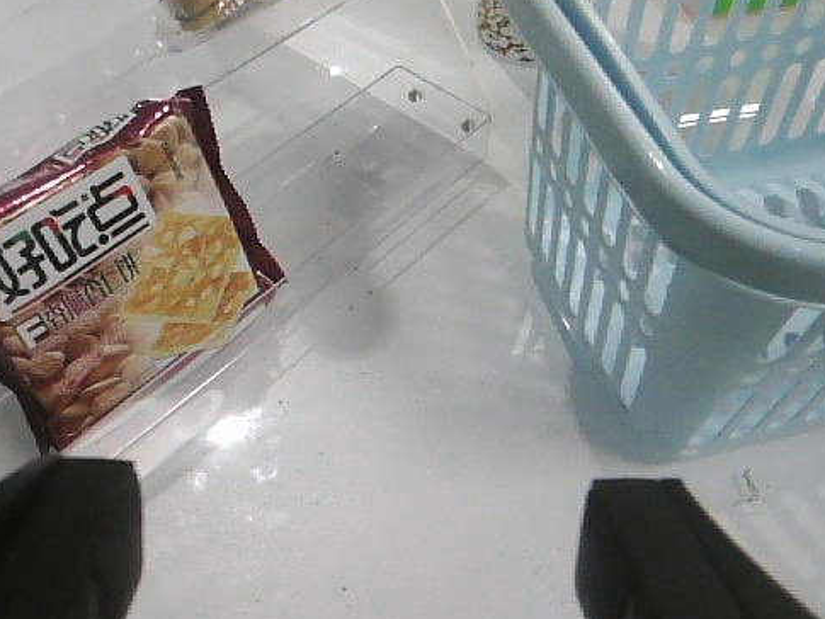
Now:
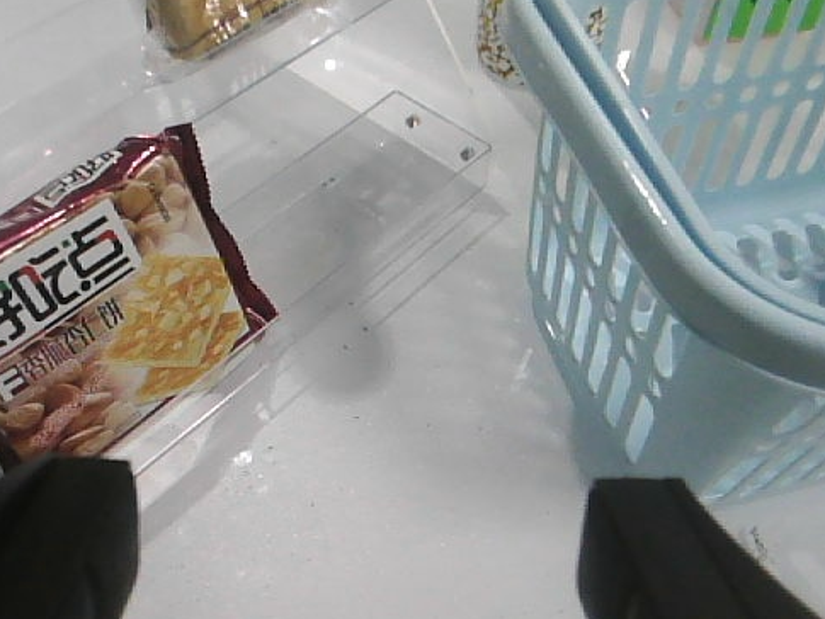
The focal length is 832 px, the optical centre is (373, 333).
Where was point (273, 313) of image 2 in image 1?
[281, 276]
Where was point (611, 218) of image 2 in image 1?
[602, 159]
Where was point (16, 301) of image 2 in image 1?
[38, 251]
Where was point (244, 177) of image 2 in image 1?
[251, 150]
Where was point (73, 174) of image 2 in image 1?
[91, 134]
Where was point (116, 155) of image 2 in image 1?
[130, 116]
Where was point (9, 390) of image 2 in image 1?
[32, 337]
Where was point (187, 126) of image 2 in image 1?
[198, 89]
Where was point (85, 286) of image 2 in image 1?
[103, 239]
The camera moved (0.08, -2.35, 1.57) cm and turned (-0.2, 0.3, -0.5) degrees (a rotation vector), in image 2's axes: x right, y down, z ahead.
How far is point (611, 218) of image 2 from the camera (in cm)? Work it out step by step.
In image 1: (602, 159)
Lens distortion: small
With the camera's turn undone = (602, 159) rotated by (0.2, -0.3, 0.5) degrees = (599, 158)
Shift in y = 158 - 218 = -60 px
Pixels from centre = 158 - 333 = -175 px
Depth = (focal length · move down - pixels from centre · move ahead) / shift = (832 · (-2.35) - (-175) · 1.57) / (-60) = (-1955.2 - (-274.75)) / (-60) = -1680.45 / (-60) = 28.0 cm
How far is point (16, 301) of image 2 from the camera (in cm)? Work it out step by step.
In image 1: (38, 251)
Lens distortion: small
With the camera's turn undone = (38, 251) rotated by (0.2, -0.3, 0.5) degrees = (34, 245)
Shift in y = 245 - 301 = -56 px
Pixels from centre = 245 - 333 = -88 px
Depth = (focal length · move down - pixels from centre · move ahead) / shift = (832 · (-2.35) - (-88) · 1.57) / (-56) = (-1955.2 - (-138.16)) / (-56) = -1817.04 / (-56) = 32.4 cm
